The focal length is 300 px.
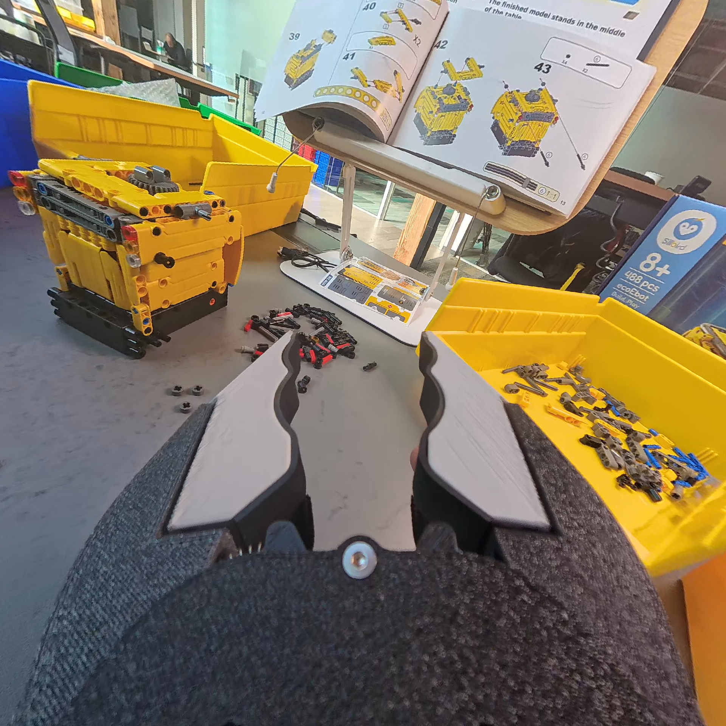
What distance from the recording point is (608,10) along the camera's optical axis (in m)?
0.252

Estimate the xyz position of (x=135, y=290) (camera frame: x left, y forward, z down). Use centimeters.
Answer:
(14.4, 19.3, -4.6)

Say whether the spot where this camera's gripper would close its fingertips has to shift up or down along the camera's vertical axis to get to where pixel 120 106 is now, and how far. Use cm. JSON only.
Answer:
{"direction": "up", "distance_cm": 32.3}

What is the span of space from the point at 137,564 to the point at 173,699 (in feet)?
0.079

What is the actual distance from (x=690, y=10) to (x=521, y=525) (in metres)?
0.426

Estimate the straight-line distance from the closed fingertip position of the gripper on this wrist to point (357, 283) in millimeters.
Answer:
274

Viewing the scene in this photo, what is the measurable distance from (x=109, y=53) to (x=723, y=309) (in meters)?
3.937

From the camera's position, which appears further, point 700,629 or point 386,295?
point 386,295

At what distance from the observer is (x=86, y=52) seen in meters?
2.490

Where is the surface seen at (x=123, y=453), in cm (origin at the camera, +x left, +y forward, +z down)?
(13.1, 16.7, 5.0)

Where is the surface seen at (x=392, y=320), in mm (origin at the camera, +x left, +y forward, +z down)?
(-36, 379, -53)

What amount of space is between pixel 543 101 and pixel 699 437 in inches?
14.57

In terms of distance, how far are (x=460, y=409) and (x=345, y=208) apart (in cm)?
37.5

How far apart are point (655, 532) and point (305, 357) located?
292 millimetres

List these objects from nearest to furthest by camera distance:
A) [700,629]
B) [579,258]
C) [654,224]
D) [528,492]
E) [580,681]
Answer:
[580,681]
[528,492]
[700,629]
[654,224]
[579,258]

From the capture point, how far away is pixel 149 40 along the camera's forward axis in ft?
15.636

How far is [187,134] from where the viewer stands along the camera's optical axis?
50.3cm

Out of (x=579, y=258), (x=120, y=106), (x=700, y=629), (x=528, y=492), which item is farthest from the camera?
(x=579, y=258)

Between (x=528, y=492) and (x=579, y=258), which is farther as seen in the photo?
(x=579, y=258)

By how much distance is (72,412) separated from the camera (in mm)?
176

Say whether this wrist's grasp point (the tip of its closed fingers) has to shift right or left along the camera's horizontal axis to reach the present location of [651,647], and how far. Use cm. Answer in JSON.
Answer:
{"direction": "right", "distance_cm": 4.3}

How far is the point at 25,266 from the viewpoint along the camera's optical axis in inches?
10.18

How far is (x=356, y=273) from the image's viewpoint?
430 millimetres

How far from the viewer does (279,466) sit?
7.2 cm

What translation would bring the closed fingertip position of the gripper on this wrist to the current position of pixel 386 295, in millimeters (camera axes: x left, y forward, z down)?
(-32, 255, -75)

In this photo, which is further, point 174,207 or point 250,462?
point 174,207

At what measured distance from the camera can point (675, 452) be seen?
1.093 feet
